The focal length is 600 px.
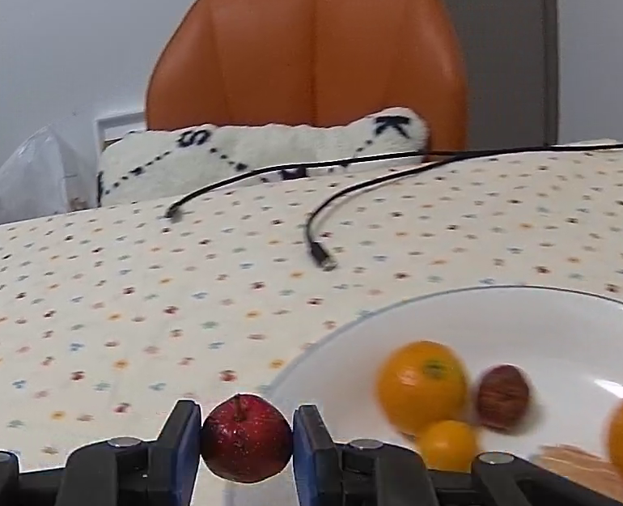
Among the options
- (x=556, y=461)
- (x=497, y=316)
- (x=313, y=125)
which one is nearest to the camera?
(x=556, y=461)

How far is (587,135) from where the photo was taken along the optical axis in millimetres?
1536

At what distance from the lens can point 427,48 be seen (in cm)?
74.2

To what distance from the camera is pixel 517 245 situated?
1.255ft

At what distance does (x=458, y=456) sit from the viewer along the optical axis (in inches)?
8.28

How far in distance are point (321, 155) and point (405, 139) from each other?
0.376 ft

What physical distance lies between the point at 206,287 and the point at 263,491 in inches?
7.95

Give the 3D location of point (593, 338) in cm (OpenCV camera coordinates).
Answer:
(12.8, 3.7, 25.0)

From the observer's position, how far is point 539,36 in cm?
161.7

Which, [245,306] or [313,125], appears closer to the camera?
[245,306]

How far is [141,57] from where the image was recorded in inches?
64.01

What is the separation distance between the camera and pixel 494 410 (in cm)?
23.3

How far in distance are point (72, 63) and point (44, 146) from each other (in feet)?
0.944

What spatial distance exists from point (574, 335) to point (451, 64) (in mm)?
544

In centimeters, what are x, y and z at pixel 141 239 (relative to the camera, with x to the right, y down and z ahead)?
(-13.2, -1.1, 46.0)

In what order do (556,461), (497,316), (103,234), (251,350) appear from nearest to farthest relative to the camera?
1. (556,461)
2. (497,316)
3. (251,350)
4. (103,234)

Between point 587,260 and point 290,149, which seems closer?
point 587,260

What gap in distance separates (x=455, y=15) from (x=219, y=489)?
5.326ft

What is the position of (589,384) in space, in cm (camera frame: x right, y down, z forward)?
(12.4, 5.6, 24.3)

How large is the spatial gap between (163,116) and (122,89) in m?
0.910

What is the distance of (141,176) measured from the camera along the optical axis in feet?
2.657

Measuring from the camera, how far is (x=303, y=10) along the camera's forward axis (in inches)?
33.49

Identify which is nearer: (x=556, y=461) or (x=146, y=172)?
(x=556, y=461)
